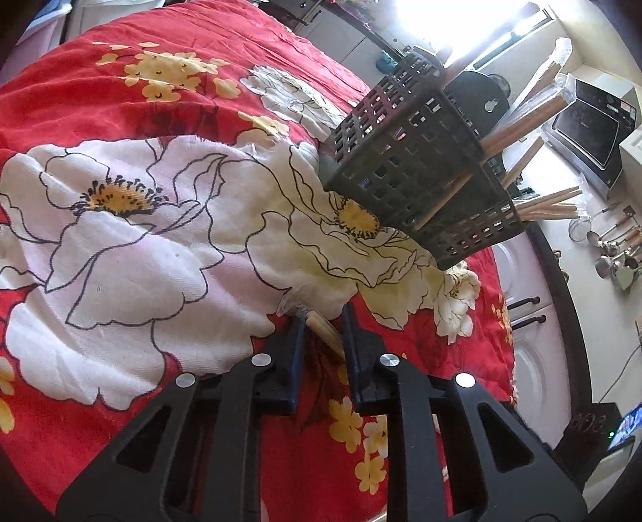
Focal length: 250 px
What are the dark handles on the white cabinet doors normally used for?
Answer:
Opening and closing the doors
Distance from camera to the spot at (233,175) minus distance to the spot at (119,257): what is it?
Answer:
by 47 millimeters
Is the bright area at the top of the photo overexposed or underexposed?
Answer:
Overexposed
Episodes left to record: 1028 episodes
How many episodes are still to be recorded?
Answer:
There are 1028 episodes left to record.
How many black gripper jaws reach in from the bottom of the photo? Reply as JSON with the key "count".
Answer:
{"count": 2}
